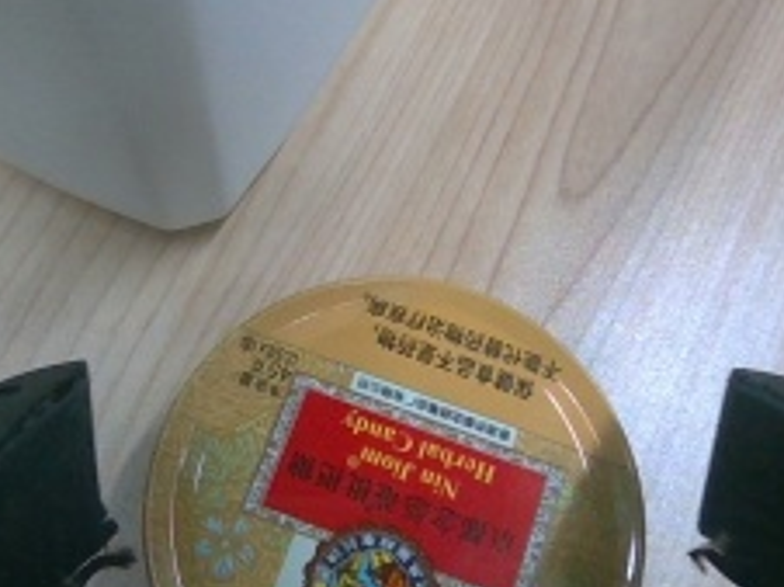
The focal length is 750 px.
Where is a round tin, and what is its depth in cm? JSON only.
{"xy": [397, 512], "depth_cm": 10.5}
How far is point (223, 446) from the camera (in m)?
0.11
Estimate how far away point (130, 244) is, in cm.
13.9
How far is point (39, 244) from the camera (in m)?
0.14
